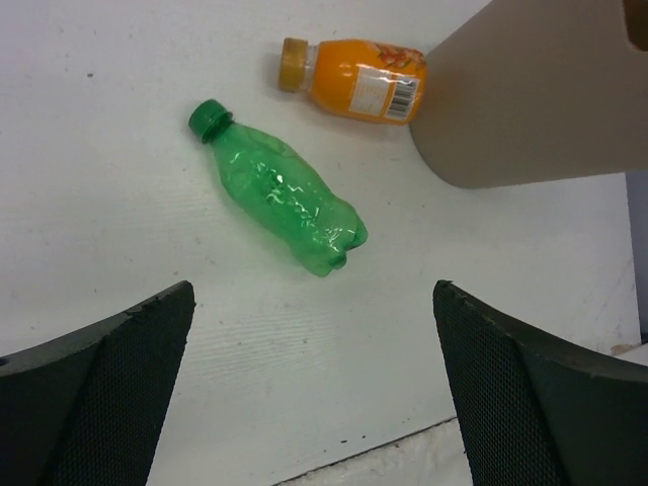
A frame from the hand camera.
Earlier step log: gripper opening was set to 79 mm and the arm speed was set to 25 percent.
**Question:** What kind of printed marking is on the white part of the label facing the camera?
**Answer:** A barcode with black stripes

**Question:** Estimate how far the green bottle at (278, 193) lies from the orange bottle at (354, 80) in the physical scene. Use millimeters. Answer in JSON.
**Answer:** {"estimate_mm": 110}

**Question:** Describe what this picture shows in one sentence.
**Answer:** Two open gripper fingers point toward a pale surface where a green bottle and an orange bottle lie on their sides, with a grey-brown container-like object at the upper right.

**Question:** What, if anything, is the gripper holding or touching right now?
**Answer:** The gripper isn't holding or touching anything.

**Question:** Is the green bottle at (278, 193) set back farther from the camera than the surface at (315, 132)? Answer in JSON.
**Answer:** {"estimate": false}

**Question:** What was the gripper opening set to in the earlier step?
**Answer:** The gripper opening was set to 79 mm.

